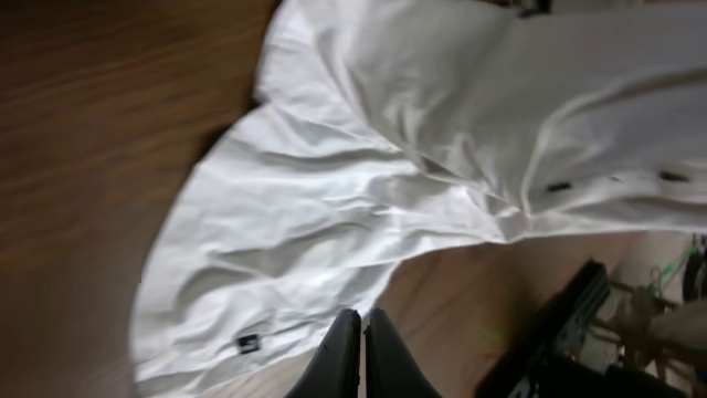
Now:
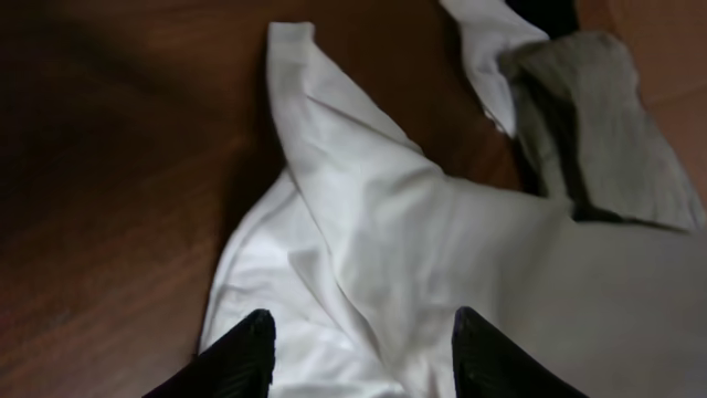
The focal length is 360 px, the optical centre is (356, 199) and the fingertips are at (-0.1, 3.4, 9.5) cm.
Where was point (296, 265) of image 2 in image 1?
[318, 43]
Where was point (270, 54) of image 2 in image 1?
out of view
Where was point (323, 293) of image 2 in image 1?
[334, 65]
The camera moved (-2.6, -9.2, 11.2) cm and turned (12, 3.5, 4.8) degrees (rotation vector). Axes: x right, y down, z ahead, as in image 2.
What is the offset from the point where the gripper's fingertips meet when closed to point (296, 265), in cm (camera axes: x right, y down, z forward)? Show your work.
Same point in image 1: (318, 43)
Lens distortion: small
Without the rotation = (318, 43) rotated by (-12, -3.5, -4.8) degrees = (289, 130)
Parallax in y = 130 - 265 = -135 px
Pixels from centre = 130 - 199 = -69 px
Depth = (focal length × move down - pixels from centre × move ahead) / parallax = (360 × (-9.2) - (-69) × 11.2) / (-135) = (-3312 - (-772.8)) / (-135) = -2539.2 / (-135) = 18.8 cm
Right of the camera = (x - centre x) × depth / focal length = (296 - 356) × 18.8 / 360 = -3.1 cm
Down from the camera = (y - centre y) × depth / focal length = (265 - 199) × 18.8 / 360 = 3.4 cm
Offset = (right, down, depth) - fingertips = (-3.1, 3.4, 18.8) - (-0.1, 3.4, 9.5) = (-3.0, 0.0, 9.3) cm
Would the fingertips close on that exact spot? no
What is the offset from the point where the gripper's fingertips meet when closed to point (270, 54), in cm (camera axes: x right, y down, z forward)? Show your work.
Same point in image 1: out of view, so can't triangulate
Depth by eye ≈ 19.8 cm
Right of the camera = (x - centre x) × depth / focal length = (270 - 356) × 19.8 / 360 = -4.7 cm
Down from the camera = (y - centre y) × depth / focal length = (54 - 199) × 19.8 / 360 = -8.0 cm
Offset = (right, down, depth) - fingertips = (-4.7, -8.0, 19.8) - (-0.1, 3.4, 9.5) = (-4.6, -11.4, 10.3) cm
Would the fingertips close on that exact spot? no
